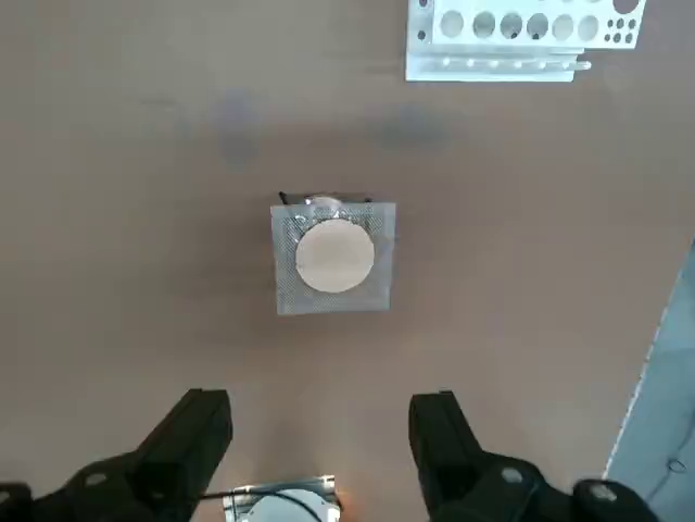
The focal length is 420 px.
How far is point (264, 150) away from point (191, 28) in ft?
0.481

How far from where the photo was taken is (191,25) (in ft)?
1.467

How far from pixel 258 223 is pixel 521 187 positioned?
36.4 centimetres

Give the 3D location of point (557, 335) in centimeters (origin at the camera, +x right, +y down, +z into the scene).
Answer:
(34.7, 11.7, 70.2)

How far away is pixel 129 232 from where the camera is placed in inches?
20.56

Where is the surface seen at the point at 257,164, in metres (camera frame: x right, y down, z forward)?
(-0.114, -0.124, 0.516)

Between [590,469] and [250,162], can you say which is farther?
[590,469]

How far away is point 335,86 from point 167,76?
187 millimetres

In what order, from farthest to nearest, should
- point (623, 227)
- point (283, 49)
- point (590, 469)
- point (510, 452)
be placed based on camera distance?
point (590, 469) → point (510, 452) → point (623, 227) → point (283, 49)

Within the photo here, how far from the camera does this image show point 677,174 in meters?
0.616

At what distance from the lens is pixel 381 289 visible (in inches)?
18.55

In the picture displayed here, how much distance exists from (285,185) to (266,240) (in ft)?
0.257

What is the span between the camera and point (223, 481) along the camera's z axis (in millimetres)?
710

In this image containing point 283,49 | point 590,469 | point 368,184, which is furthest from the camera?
point 590,469

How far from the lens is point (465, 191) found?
574 millimetres

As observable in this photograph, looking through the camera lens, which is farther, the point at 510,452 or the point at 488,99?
the point at 510,452

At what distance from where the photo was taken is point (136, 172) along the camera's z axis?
1.628 feet

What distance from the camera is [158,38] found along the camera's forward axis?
447 mm

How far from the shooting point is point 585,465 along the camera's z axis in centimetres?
85.2

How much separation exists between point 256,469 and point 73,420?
0.961 ft

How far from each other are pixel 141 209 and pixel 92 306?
0.154 m

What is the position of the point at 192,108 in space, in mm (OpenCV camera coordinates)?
(-181, -180, 479)

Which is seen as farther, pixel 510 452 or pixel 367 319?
pixel 510 452
